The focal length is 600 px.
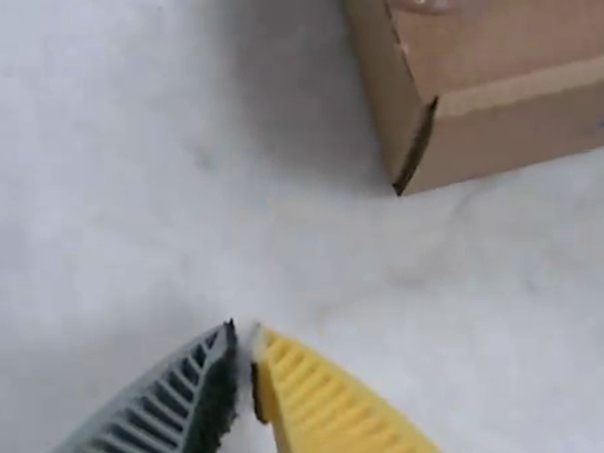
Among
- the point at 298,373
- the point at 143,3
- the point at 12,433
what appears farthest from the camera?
the point at 143,3

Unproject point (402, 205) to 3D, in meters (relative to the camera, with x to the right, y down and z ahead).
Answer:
(0.027, -0.006, 0.163)

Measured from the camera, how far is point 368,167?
16.5cm

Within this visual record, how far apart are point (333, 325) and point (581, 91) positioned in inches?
3.13

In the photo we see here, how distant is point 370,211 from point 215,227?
1.66 inches

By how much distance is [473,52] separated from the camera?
0.562ft

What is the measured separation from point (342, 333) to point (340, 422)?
5.5cm

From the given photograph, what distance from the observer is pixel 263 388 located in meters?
0.119

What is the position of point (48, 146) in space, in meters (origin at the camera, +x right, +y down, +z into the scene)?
(-0.072, -0.023, 0.169)

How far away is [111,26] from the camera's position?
17.5 centimetres

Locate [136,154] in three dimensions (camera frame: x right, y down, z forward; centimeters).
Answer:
(-4.6, -2.0, 16.8)

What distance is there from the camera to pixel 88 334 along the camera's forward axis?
0.518ft

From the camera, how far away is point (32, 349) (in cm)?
15.7

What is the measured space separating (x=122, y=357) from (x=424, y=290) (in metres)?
0.080

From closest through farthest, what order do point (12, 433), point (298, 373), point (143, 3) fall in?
point (298, 373) < point (12, 433) < point (143, 3)

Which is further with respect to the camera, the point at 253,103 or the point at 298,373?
the point at 253,103

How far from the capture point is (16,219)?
0.541 ft

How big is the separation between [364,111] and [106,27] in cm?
7.9

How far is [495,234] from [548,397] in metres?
0.042

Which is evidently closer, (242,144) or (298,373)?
(298,373)

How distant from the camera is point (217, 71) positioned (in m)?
0.171

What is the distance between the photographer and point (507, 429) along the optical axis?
0.492ft

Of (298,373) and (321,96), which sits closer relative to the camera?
(298,373)
